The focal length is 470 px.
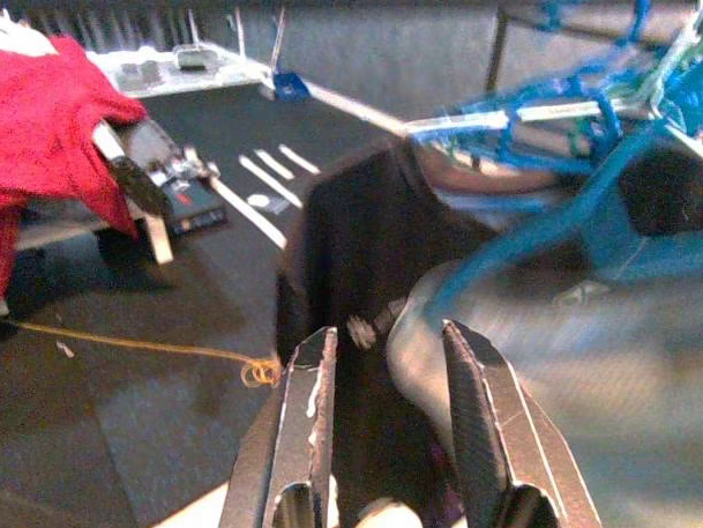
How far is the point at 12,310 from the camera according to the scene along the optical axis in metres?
1.10

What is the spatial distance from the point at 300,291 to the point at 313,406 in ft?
0.96

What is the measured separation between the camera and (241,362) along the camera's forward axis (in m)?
1.01

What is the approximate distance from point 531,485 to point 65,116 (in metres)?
1.15

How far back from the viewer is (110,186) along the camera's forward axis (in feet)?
3.11

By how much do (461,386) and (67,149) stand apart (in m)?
1.07

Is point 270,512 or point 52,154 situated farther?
point 52,154

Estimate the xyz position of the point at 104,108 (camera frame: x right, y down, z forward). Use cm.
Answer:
(-54.5, -34.4, 102.6)

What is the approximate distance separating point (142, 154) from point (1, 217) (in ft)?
0.96

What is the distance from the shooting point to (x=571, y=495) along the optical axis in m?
0.06

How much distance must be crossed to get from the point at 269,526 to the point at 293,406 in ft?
0.07

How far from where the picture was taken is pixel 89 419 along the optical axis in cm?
89.5

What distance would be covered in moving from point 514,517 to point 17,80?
1.31 meters

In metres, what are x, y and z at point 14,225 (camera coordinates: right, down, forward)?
(-0.665, -0.075, 0.915)

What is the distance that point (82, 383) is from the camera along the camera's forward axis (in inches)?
37.62

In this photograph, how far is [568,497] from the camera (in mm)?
64

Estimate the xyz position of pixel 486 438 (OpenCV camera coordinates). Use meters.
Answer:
(0.022, 0.029, 0.077)

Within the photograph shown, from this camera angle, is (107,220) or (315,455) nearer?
(315,455)

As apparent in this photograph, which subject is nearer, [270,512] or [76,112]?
[270,512]

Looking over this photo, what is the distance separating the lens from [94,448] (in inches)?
33.53

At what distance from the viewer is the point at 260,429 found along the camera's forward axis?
0.254ft
